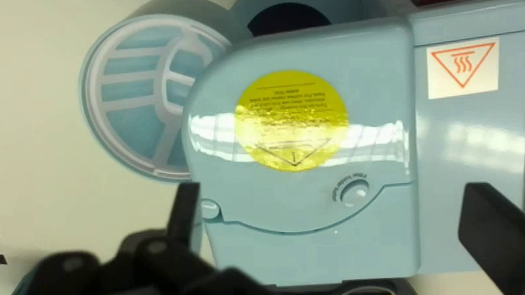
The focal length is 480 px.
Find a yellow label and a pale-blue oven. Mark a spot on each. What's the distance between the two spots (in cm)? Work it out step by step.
Yellow label: at (292, 119), depth ≈ 27.7 cm
Pale-blue oven: at (443, 175), depth ≈ 29.0 cm
Offset across the image ≈ 9.8 cm
Depth offset = 29.0 − 27.7 = 1.3 cm
Total distance = √(offset across the image² + depth offset²) = √(9.8² + 1.3²) = 9.9 cm
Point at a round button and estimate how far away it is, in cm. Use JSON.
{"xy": [355, 193], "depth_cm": 29.2}
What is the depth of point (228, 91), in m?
0.275
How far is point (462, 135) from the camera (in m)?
0.277
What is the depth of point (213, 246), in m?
0.329
